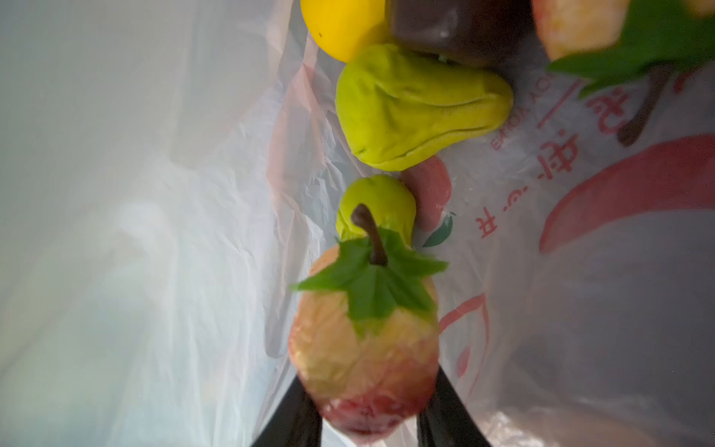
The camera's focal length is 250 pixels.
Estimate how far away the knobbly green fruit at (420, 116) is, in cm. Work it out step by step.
Real span: about 8.0 cm
Opposite edges: (336, 92), (484, 135)
Span in pixels = sqrt((484 - 336)^2 + (135 - 92)^2) = 154 px
Distance from the camera = focal length * real span / span in pixels = 250 * 8.0 / 154 = 13.0 cm
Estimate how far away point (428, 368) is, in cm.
7.1
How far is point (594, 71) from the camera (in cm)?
7.0
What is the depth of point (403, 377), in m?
0.067
